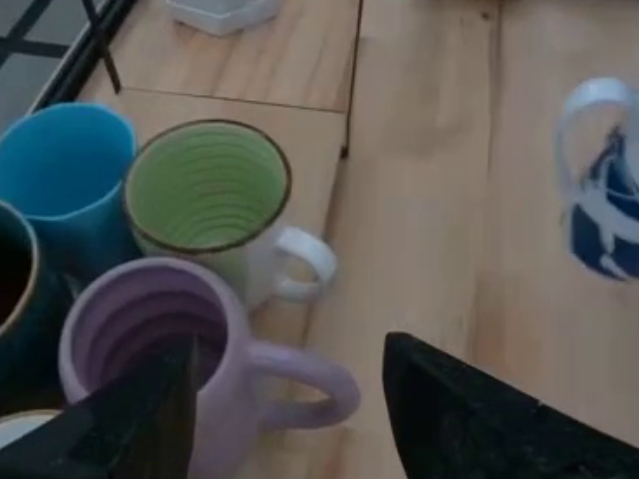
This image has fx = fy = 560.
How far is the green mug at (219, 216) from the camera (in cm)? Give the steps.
Real size: about 11.3 cm
Endpoints: (175, 127), (262, 301)
Apparent size = sqrt((262 - 175)^2 + (301 - 127)^2) = 195 px
Distance from the camera = focal length * real size / apparent size = 560 * 11.3 / 195 = 32.5 cm
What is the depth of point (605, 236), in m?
0.29
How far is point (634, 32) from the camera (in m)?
0.55
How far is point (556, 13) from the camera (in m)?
0.58
